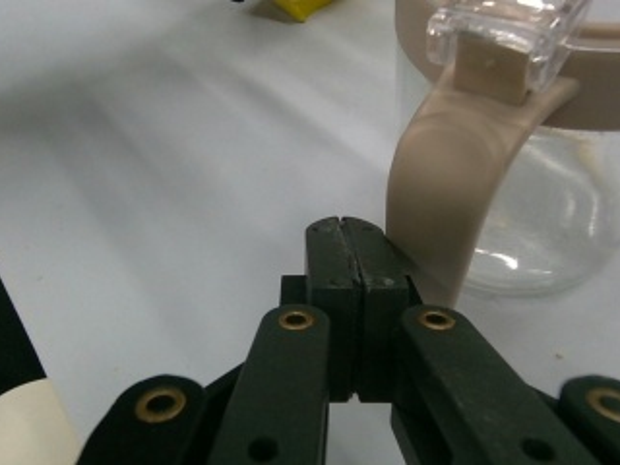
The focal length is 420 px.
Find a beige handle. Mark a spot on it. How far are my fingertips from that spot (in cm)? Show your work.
Where the fingertips would meet: at (340, 256), depth ≈ 11.2 cm
Beige handle: at (465, 134), depth ≈ 7.3 cm
Forward = object depth - fingertip depth = 7.3 - 11.2 = -3.9 cm
Right of the fingertips ≈ 1.9 cm
Down from the fingertips ≈ -2.4 cm
Total distance = sqrt(forward^2 + right^2 + down^2) = sqrt((-3.9)^2 + 1.9^2 + (-2.4)^2) = 5.0 cm
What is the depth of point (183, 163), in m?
0.203
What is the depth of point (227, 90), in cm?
22.7
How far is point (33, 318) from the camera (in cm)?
16.9
